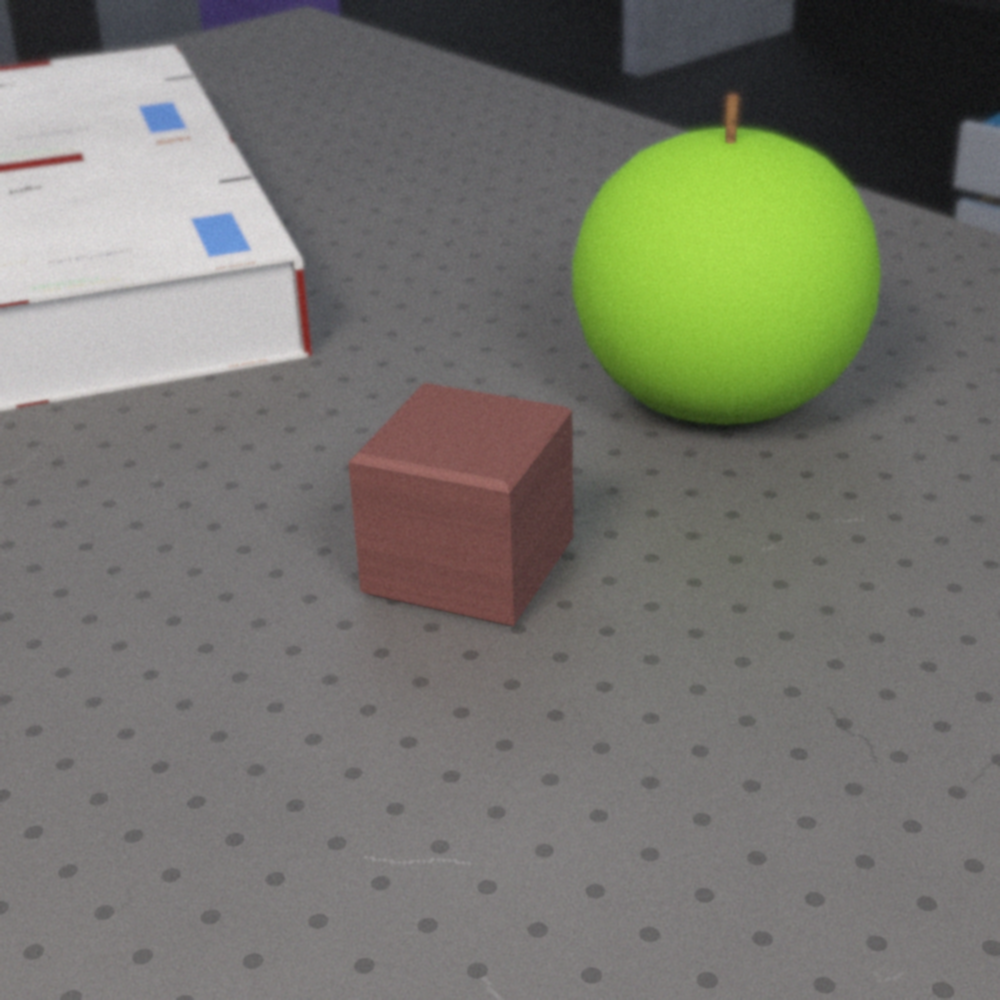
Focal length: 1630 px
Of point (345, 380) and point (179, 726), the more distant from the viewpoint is point (345, 380).
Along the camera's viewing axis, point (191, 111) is 49.3 centimeters out.
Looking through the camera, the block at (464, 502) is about 29.9 centimeters away.
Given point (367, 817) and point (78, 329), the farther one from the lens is point (78, 329).
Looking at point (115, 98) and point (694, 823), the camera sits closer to point (694, 823).
